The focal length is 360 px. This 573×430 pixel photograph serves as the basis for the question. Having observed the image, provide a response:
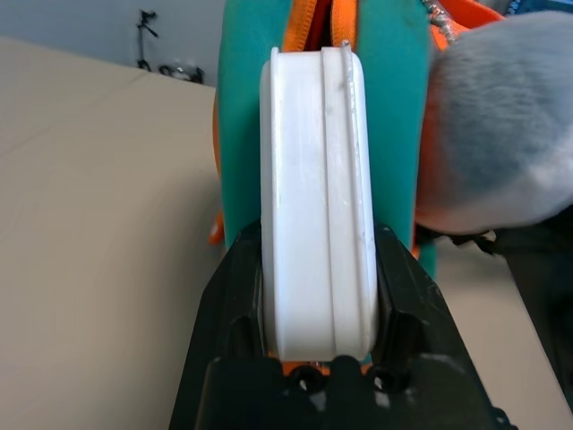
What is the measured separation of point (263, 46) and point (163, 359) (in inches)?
8.24

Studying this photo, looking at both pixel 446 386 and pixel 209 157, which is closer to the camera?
pixel 446 386

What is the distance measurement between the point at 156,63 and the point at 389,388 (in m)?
2.656

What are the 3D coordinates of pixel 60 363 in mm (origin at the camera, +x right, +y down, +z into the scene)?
(-145, 94, 226)

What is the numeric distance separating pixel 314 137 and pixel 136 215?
0.978 feet

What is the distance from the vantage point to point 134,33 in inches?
87.96

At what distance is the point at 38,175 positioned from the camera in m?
0.363

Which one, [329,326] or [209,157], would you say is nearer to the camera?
[329,326]

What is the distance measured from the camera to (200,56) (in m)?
2.249

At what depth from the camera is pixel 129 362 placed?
23.6cm

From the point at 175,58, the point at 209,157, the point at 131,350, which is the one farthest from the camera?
the point at 175,58

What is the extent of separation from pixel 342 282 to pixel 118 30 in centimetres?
255.3

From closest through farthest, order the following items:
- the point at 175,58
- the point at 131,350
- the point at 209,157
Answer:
the point at 131,350, the point at 209,157, the point at 175,58

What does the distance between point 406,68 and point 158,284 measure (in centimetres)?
24.5

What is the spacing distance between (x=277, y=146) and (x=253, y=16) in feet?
0.239

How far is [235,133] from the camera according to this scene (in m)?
0.138

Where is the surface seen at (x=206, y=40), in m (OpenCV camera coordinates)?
(-0.498, -1.095, 2.187)

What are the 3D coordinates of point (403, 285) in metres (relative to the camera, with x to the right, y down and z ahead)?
(0.027, 0.016, 0.083)

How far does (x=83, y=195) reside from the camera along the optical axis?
1.157 ft

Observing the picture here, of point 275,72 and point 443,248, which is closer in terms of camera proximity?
point 275,72

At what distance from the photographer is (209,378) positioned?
0.061 meters

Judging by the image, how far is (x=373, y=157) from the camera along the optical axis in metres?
0.125

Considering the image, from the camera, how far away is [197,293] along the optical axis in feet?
0.951
